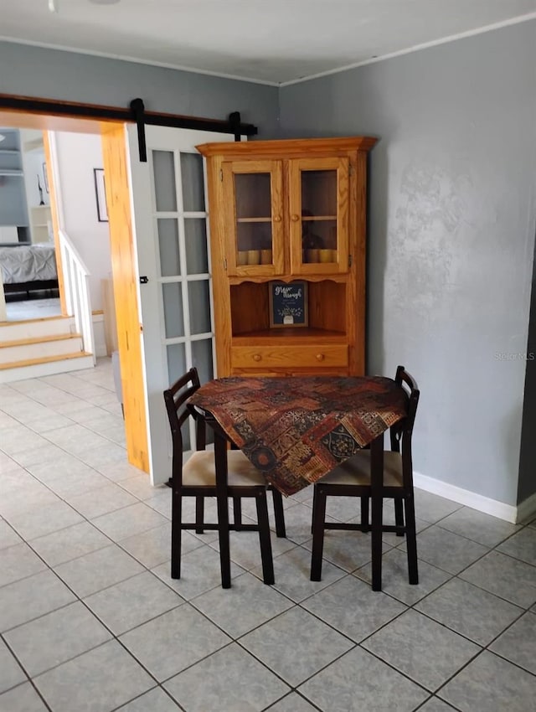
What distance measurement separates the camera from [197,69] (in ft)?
10.9

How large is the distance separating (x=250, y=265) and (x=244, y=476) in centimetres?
132

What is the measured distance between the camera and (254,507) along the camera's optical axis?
328 cm

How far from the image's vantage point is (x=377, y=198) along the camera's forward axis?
3363 mm

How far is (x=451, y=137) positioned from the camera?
297 cm

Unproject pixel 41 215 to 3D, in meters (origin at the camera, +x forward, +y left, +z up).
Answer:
(9.65, 3.64, 2.25)

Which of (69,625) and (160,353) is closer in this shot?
(69,625)

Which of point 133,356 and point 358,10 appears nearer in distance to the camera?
point 358,10

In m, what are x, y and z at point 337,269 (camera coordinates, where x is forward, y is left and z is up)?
(3.34, -0.38, 0.48)

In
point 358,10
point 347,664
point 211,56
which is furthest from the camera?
point 211,56

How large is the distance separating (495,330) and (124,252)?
2.05 meters

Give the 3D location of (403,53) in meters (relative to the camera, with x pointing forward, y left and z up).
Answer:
(3.08, -0.69, 1.55)

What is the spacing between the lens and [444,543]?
9.27 ft

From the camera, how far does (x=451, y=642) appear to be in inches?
84.7

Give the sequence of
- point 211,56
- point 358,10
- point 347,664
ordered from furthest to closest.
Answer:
point 211,56 > point 358,10 > point 347,664

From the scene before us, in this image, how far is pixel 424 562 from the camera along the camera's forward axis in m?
2.67

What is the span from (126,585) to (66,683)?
0.56 metres

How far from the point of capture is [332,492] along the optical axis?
7.94 ft

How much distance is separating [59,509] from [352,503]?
5.22 feet

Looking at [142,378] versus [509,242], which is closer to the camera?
[509,242]

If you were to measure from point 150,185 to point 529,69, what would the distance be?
1.92 metres

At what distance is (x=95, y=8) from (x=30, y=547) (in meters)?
2.40

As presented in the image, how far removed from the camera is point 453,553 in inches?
108
